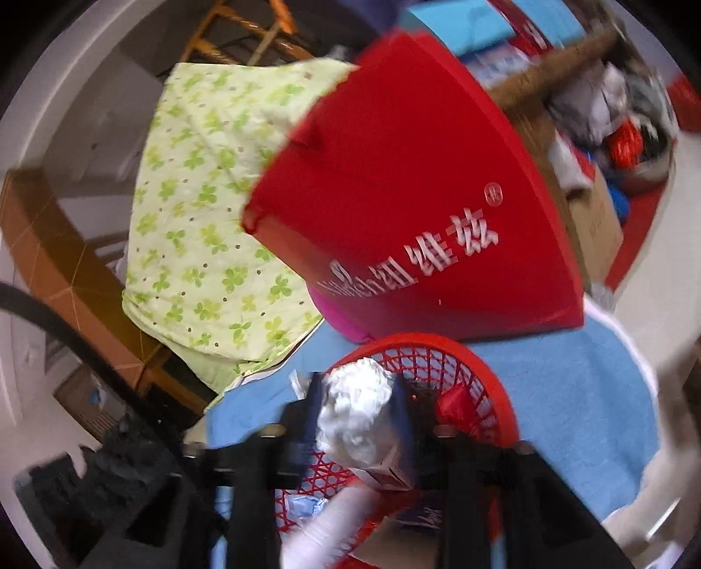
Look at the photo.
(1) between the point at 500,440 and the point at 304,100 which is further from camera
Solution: point at 304,100
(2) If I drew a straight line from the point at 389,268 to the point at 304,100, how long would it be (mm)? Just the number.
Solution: 502
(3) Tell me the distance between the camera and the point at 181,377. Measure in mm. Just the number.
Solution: 1112
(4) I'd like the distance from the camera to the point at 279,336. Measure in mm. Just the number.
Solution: 1000
